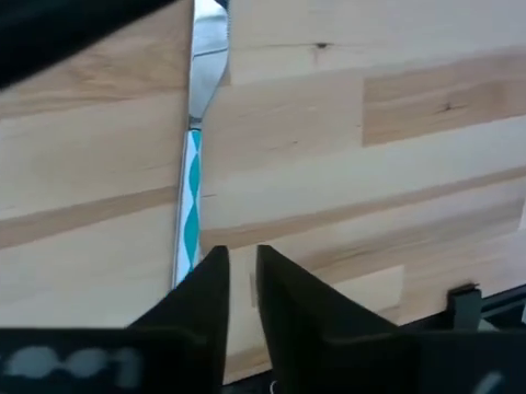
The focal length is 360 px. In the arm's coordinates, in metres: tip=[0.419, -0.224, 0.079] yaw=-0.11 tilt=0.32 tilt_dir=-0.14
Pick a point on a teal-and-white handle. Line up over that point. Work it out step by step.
Teal-and-white handle: at (189, 187)
Spot straight below the gripper: (187, 189)
Gap right in the image ≈ 0.001 m
Gap up in the image ≈ 0.001 m
Image right, in the arm's axes = (cos(yaw), sin(yaw)) = (cos(-0.11), sin(-0.11)) = (0.994, -0.110)
Image up, in the arm's axes = (-sin(yaw), cos(yaw)) = (0.110, 0.994)
Move = gap right × image right + gap up × image up = 0.001 × (0.994, -0.110) + 0.001 × (0.110, 0.994) = (0.001, 0.001) m
New position = tip + move = (0.419, -0.224) + (0.001, 0.001) = (0.420, -0.223) m
Length of the move = √(0.001² + 0.001²) = 0.001 m
Lined up already (within 0.02 m)? 0.001 < 0.02, so yes
